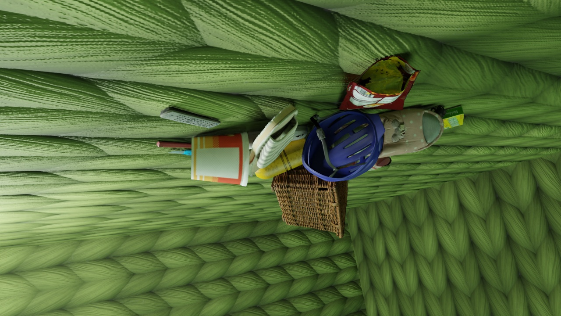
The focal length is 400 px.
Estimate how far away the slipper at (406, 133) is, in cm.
98.5
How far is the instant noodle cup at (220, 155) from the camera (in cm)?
90.5
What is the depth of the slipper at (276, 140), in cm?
87.9
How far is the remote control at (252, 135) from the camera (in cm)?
97.5
